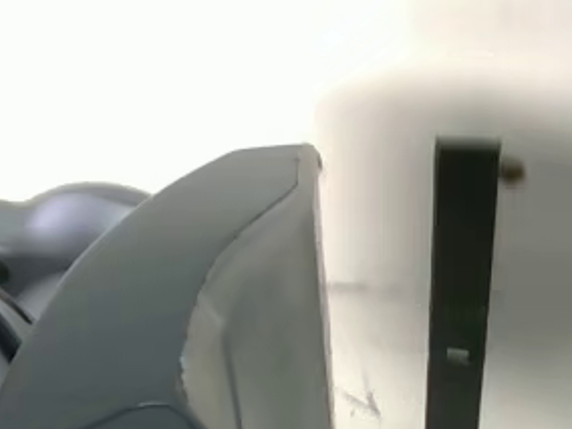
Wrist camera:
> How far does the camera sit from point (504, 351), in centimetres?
27.4 centimetres.
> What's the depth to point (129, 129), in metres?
0.267 metres.
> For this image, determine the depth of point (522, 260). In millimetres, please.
256 millimetres.
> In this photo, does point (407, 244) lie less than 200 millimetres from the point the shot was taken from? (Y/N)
N.
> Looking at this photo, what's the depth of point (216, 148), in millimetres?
262 millimetres.
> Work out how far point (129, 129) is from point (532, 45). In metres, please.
0.132 metres.
